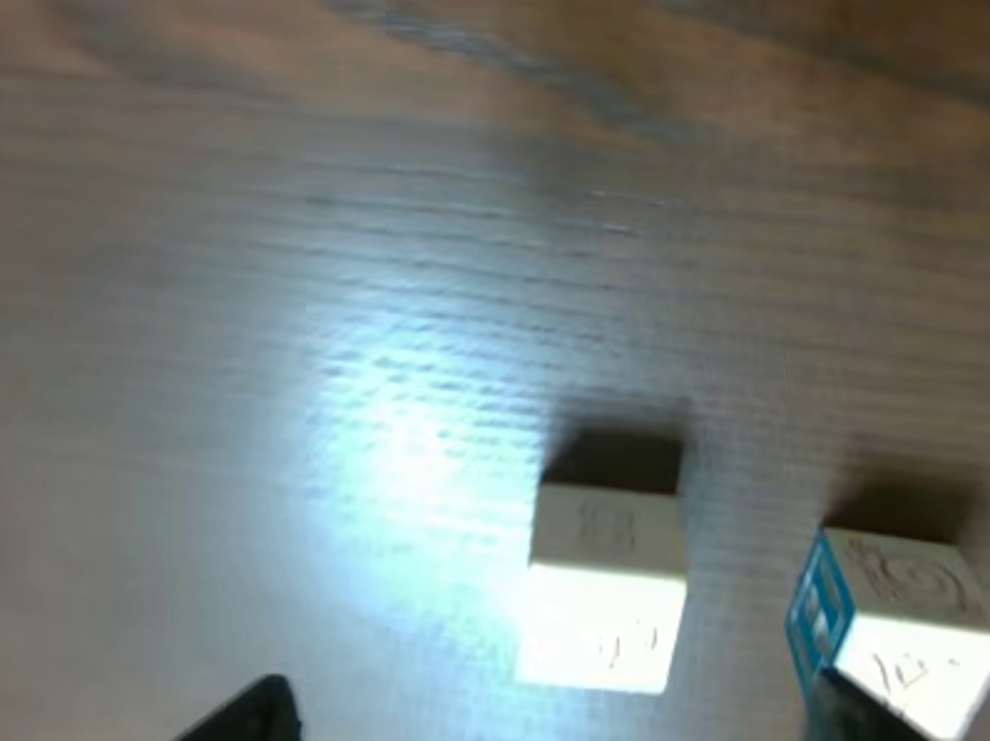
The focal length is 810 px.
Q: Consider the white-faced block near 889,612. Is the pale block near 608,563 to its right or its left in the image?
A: Left
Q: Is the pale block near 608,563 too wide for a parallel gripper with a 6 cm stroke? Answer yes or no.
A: No
